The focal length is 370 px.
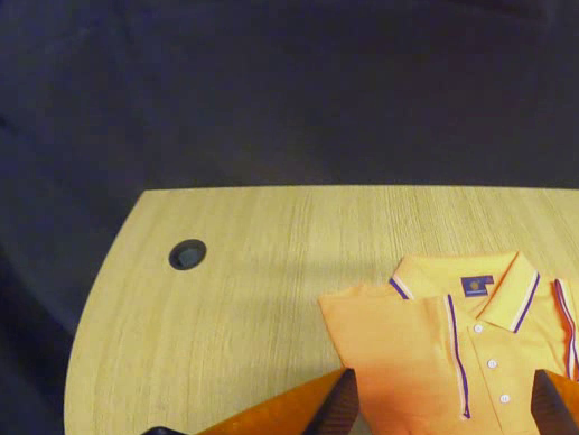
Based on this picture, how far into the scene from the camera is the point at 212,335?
1.270ft

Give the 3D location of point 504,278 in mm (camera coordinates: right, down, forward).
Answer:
(248, 84, 358)

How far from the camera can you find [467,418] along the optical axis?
25.2cm

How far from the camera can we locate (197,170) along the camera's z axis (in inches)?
22.06

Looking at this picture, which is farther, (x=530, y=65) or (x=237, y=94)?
(x=237, y=94)

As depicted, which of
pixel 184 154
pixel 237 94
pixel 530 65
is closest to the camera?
pixel 530 65

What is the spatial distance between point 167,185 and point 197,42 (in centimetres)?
27.2

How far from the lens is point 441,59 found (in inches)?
14.37

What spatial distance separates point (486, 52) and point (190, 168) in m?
0.46

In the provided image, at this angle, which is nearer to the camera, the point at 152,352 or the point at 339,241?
the point at 152,352

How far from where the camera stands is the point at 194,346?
380mm

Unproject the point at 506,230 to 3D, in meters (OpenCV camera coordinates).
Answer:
(0.297, 0.019, 0.427)

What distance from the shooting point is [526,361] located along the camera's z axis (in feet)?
0.91

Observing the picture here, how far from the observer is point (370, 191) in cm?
53.3

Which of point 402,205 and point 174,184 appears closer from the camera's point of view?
point 402,205

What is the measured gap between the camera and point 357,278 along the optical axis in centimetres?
41.2

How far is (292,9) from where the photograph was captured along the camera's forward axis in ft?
1.17

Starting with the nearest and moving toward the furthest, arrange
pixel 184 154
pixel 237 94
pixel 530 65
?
pixel 530 65 → pixel 237 94 → pixel 184 154

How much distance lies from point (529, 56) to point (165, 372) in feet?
1.98

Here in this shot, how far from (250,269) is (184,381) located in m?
0.18

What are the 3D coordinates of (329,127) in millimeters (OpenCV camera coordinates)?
(48, -136, 468)

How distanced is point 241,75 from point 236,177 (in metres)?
0.18

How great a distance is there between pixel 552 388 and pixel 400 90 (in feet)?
1.34
